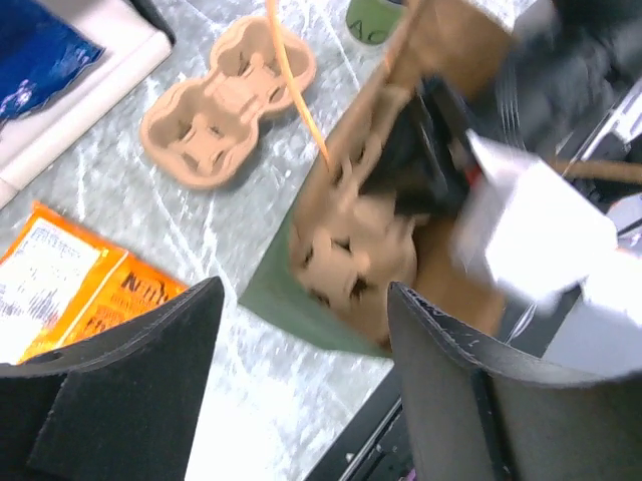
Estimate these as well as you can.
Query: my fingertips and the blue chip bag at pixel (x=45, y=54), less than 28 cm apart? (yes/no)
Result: no
